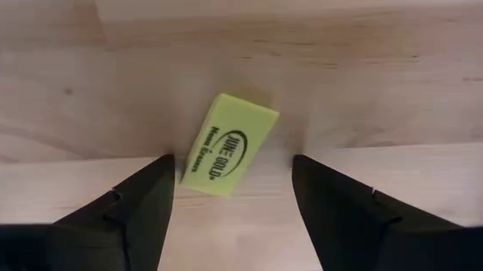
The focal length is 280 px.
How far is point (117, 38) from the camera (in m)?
0.081
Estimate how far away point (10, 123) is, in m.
0.100
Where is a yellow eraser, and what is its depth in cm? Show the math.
Location: (228, 143)
Edge pixels: (199, 133), (252, 159)
Span in the image = sqrt((252 - 199)**2 + (159 - 133)**2) = 59 px
Real span ~ 2.2 cm
Distance = focal length * real span / span in the image = 280 * 2.2 / 59 = 10.4 cm
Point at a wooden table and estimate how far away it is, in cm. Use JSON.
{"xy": [41, 90], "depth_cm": 9.2}
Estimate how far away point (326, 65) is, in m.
0.083
